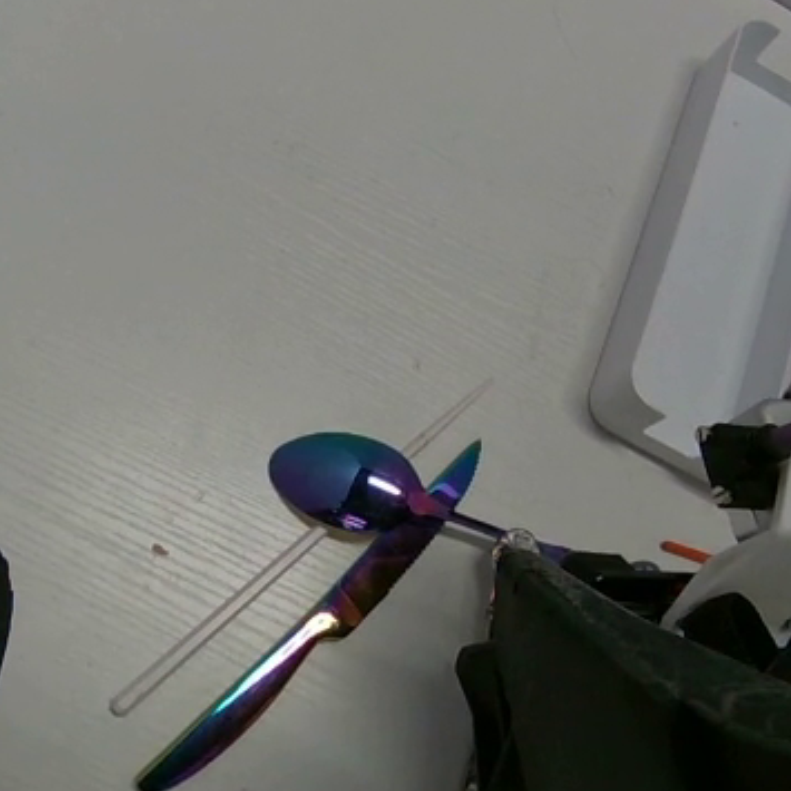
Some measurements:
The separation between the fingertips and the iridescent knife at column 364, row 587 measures 24.1 cm.
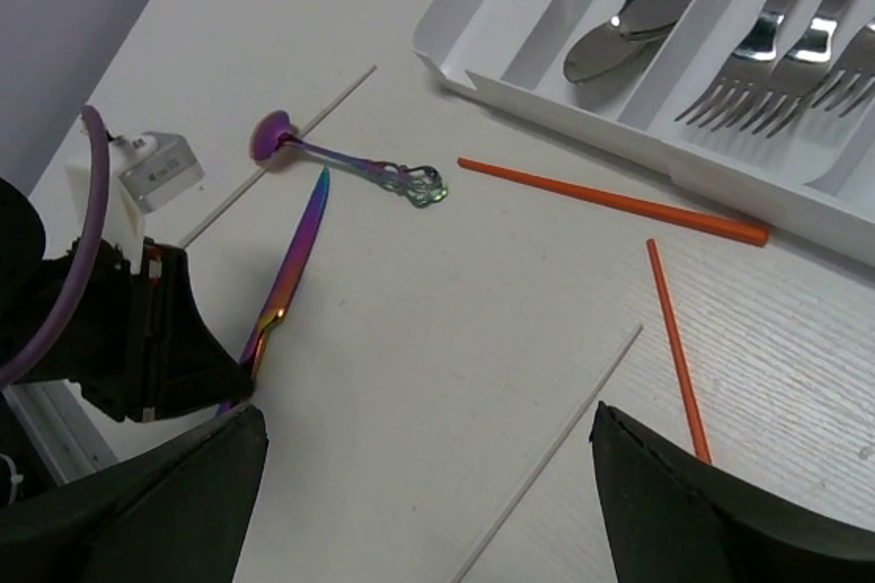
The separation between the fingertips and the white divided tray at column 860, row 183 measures 25.1 cm.
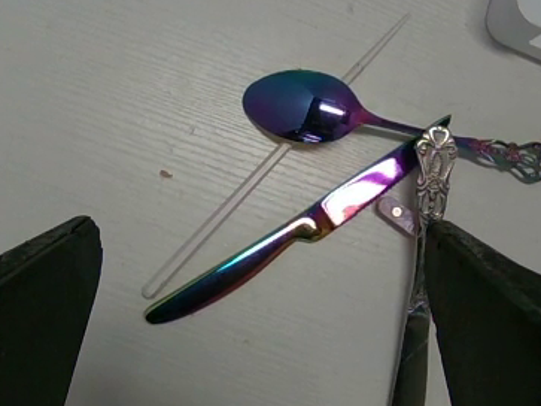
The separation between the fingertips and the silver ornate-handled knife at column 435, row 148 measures 22.3 cm.
